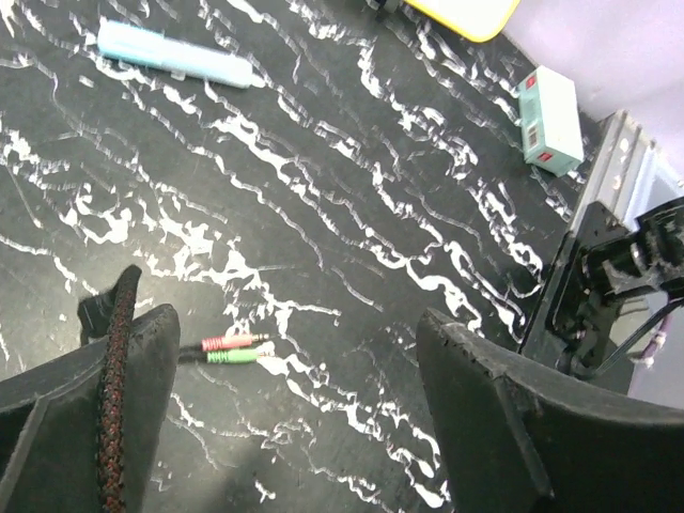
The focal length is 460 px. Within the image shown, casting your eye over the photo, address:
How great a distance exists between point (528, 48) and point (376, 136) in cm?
32.4

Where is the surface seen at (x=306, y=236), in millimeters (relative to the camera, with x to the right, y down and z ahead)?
(-29, -16, 367)

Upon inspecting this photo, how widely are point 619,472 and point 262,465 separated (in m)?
0.273

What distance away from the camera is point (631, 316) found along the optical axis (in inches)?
20.98

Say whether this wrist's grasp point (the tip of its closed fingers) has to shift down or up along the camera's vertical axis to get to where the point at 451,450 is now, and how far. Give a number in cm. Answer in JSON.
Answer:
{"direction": "down", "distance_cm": 3.0}

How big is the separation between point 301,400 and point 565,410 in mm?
268

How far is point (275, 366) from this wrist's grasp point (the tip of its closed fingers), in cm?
18.3

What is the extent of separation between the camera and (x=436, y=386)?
0.432ft

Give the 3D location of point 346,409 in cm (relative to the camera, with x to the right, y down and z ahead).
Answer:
(0.3, 11.1, 33.4)

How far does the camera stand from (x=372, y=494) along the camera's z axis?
12.68 inches

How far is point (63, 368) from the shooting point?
0.289ft

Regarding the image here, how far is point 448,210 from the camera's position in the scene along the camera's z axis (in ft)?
1.483

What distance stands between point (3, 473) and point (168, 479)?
0.777 feet

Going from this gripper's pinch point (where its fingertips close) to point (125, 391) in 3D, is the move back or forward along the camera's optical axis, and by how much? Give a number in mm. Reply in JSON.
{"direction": "back", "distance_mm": 50}

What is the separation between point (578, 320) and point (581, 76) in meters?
0.367

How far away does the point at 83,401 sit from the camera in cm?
8.2

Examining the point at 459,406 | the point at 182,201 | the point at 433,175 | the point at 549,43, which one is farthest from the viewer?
the point at 549,43

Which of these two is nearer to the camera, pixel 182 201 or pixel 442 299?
pixel 182 201

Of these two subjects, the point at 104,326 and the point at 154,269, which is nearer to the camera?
the point at 104,326

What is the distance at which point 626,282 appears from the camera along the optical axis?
46.0cm

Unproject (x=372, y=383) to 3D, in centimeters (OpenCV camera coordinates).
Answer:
(2.2, 9.6, 35.1)

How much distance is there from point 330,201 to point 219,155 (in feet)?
0.322

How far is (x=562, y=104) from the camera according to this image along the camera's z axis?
1.807ft

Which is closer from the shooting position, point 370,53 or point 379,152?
point 379,152

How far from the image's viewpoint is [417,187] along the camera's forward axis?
0.443 m

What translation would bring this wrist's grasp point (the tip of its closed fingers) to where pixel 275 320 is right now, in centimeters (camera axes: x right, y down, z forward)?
(-3.4, 2.7, 18.2)

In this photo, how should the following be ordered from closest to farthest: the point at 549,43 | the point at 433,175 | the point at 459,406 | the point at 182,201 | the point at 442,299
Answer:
the point at 459,406
the point at 182,201
the point at 442,299
the point at 433,175
the point at 549,43
